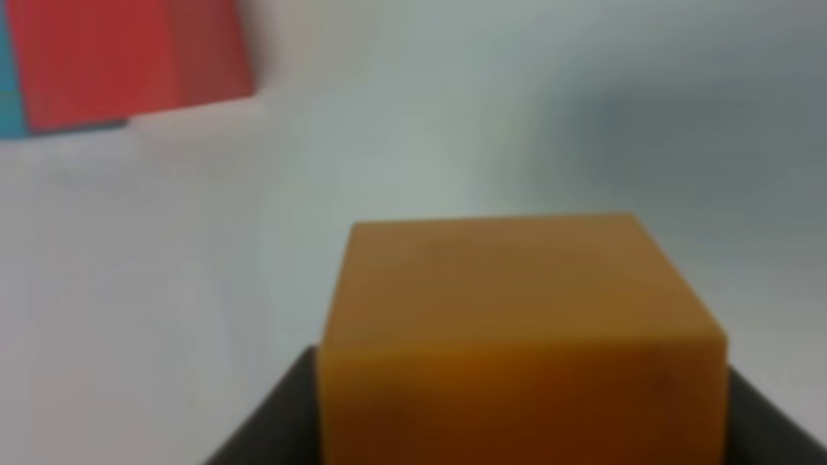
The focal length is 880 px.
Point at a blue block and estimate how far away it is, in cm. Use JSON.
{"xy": [15, 128], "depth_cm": 21.8}
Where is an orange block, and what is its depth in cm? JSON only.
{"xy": [513, 362], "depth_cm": 10.6}
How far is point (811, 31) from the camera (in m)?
0.216
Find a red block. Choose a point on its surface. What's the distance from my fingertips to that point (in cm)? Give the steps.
Where the fingertips would meet: at (484, 381), depth ≈ 12.0 cm
Red block: at (126, 29), depth ≈ 21.0 cm
Ahead = object depth − fingertip depth = 21.0 − 12.0 = 9.0 cm
Right of the fingertips ≈ -8.3 cm
Down from the fingertips ≈ -6.1 cm
Distance = √(ahead² + right² + down²) = √(9.0² + (-8.3)² + (-6.1)²) = 13.7 cm
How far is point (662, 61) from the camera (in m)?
0.224
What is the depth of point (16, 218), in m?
0.265
